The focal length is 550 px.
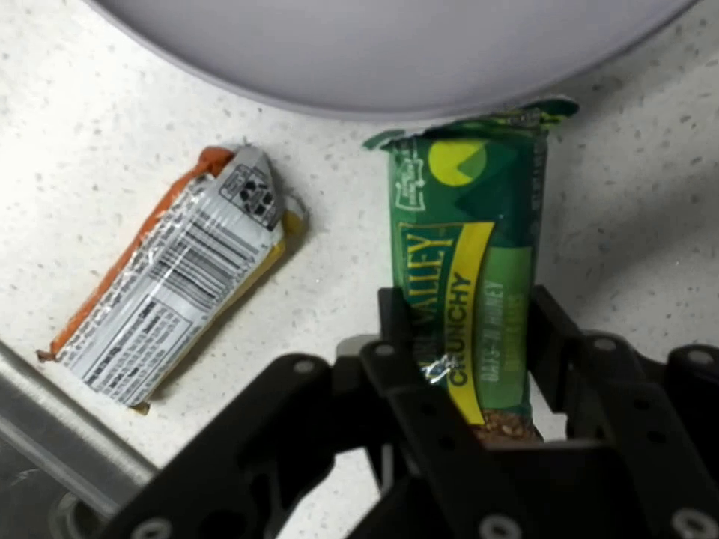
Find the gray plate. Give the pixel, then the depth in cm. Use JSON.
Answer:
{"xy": [389, 52], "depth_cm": 17.5}

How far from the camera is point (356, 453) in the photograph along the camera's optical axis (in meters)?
0.247

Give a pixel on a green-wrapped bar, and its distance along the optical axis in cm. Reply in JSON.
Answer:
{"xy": [456, 195], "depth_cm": 13.9}

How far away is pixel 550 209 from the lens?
7.77 inches

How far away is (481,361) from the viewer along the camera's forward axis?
15.4cm

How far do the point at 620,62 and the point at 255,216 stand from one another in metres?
0.129

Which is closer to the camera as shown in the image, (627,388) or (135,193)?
(627,388)

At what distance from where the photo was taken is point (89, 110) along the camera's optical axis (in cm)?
19.5

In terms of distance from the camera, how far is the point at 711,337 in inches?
8.39

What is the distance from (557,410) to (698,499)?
2.63 inches

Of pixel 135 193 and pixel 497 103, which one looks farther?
pixel 135 193

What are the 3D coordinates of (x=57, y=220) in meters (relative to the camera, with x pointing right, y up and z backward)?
(-0.117, 0.019, -0.213)

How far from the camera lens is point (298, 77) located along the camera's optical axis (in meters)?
0.177

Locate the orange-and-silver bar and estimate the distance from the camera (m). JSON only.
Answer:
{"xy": [171, 278], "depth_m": 0.189}

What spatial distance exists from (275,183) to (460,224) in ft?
0.275

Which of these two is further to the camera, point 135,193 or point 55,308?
point 55,308

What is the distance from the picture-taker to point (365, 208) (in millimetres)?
202

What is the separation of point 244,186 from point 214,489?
0.387ft

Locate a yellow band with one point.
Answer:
(475, 255)

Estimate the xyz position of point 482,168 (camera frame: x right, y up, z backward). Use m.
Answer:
(0.031, 0.025, -0.136)

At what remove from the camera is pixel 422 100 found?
0.178 metres
